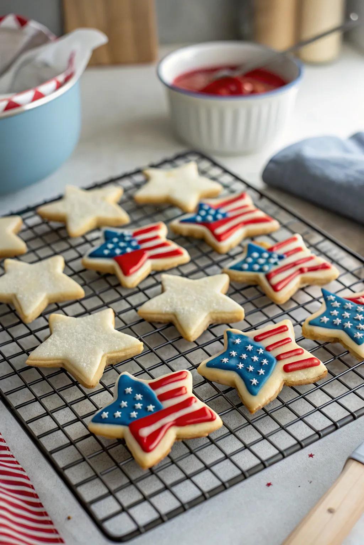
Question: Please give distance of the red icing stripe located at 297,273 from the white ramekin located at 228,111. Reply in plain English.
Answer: They're about 0.175 m apart.

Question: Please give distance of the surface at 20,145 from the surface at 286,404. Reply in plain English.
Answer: They're about 0.261 m apart.

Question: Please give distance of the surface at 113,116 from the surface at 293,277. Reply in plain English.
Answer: They're about 0.293 m apart.

